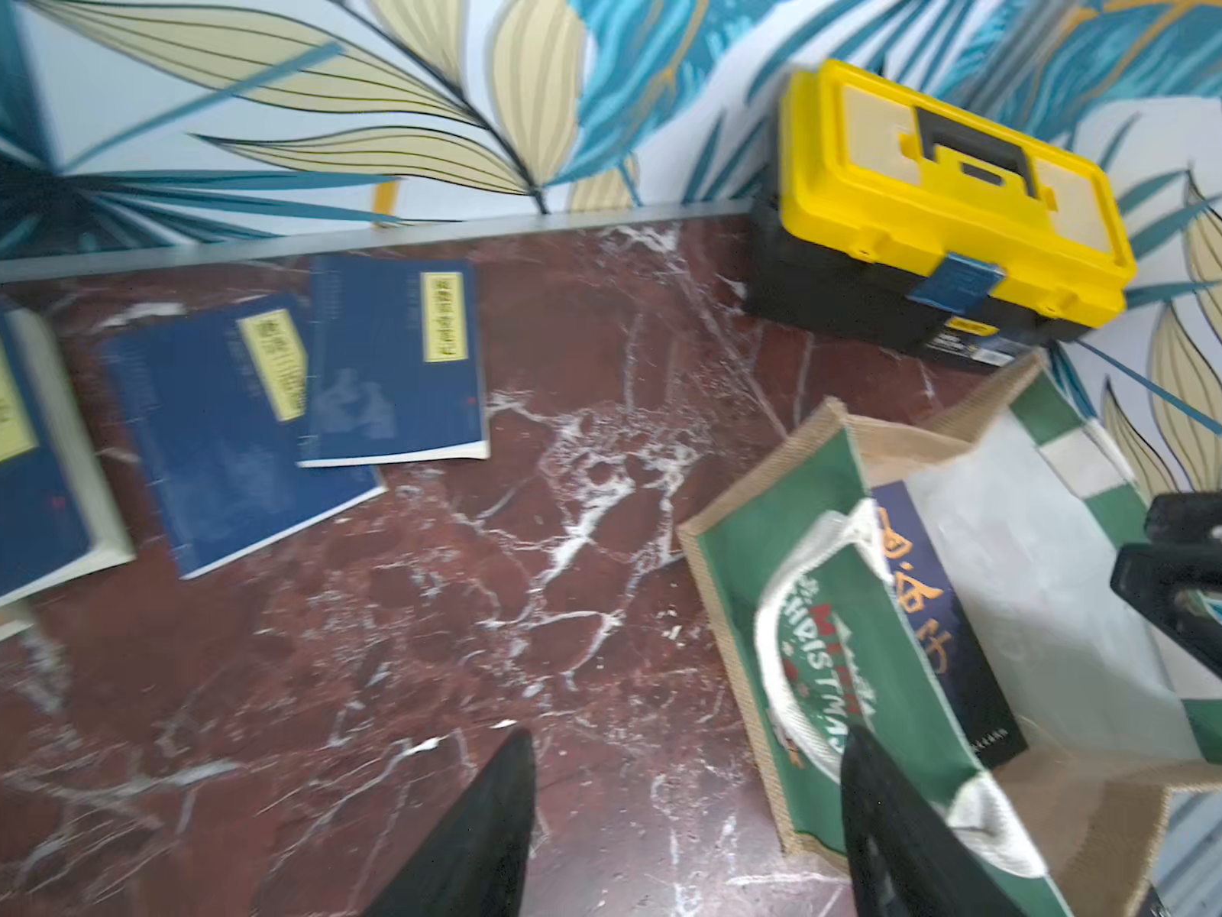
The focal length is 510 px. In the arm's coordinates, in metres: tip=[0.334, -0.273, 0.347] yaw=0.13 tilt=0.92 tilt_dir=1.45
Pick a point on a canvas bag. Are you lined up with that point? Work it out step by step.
Canvas bag: pixel (822, 469)
Where the gripper would land, going straight down: (549, 706)
Gap right in the image ≈ 0.114 m
Gap up in the image ≈ 0.112 m
Image right, in the arm's axes = (cos(yaw), sin(yaw)) = (cos(0.13), sin(0.13)) = (0.992, 0.130)
Image up, in the arm's axes = (-sin(yaw), cos(yaw)) = (-0.130, 0.992)
Move = gap right * image right + gap up * image up = 0.114 * (0.992, 0.130) + 0.112 * (-0.130, 0.992) = (0.099, 0.126) m
New position = tip + move = (0.334, -0.273) + (0.099, 0.126) = (0.433, -0.147) m
Distance to move = sqrt(0.099^2 + 0.126^2) = 0.160 m
Lined up (within 0.02 m)? 0.160 >= 0.02, so no
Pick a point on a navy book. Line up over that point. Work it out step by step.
Navy book: pixel (395, 383)
Where the gripper would land, going straight down: (549, 706)
Gap right in the image ≈ -0.149 m
Gap up in the image ≈ 0.227 m
Image right, in the arm's axes = (cos(yaw), sin(yaw)) = (cos(0.13), sin(0.13)) = (0.992, 0.130)
Image up, in the arm's axes = (-sin(yaw), cos(yaw)) = (-0.130, 0.992)
Move = gap right * image right + gap up * image up = -0.149 * (0.992, 0.130) + 0.227 * (-0.130, 0.992) = (-0.177, 0.206) m
New position = tip + move = (0.334, -0.273) + (-0.177, 0.206) = (0.157, -0.067) m
Distance to move = sqrt((-0.177)^2 + 0.206^2) = 0.272 m
Already lined up (within 0.02 m)? 0.272 >= 0.02, so no
